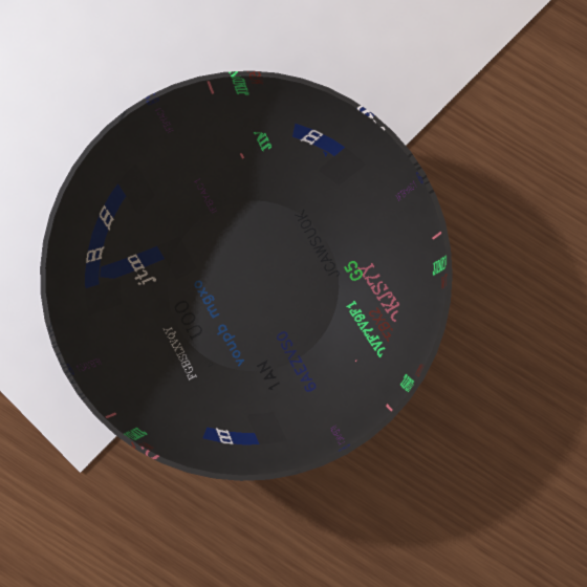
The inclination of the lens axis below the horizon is 85°.
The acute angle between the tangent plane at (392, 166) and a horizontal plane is 68°.
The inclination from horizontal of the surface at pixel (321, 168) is 48°.
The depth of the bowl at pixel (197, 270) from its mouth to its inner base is 50 mm.
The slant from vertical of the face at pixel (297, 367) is 51°.
